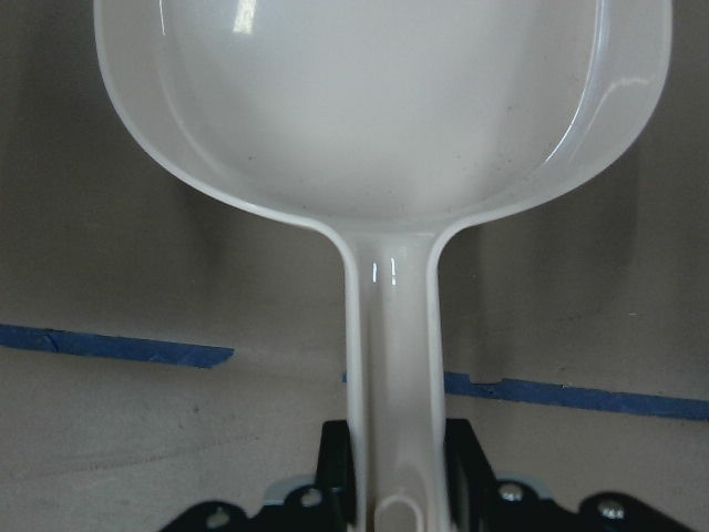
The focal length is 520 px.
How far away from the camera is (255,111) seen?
9.18 inches

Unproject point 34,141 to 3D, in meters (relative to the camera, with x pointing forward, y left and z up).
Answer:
(0.226, 0.142, 0.055)

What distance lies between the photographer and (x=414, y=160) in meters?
0.232

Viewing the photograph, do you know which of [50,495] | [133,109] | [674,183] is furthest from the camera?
[674,183]

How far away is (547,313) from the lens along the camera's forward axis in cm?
23.7

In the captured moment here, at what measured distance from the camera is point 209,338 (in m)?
0.228

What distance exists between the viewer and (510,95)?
23.3 cm

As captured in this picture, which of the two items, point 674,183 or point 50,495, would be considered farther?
point 674,183

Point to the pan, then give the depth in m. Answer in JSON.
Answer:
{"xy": [389, 100], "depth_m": 0.235}

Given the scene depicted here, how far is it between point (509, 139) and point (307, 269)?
107 millimetres

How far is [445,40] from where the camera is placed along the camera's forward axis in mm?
235

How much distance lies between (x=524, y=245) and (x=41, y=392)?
0.224 m

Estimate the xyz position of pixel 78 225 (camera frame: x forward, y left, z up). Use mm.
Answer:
(226, 122, 18)

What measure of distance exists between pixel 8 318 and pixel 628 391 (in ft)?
0.919

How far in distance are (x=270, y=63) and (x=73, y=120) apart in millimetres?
91

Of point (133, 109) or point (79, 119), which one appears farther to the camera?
point (79, 119)

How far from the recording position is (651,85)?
0.637 ft

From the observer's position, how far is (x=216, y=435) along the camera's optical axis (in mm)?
227
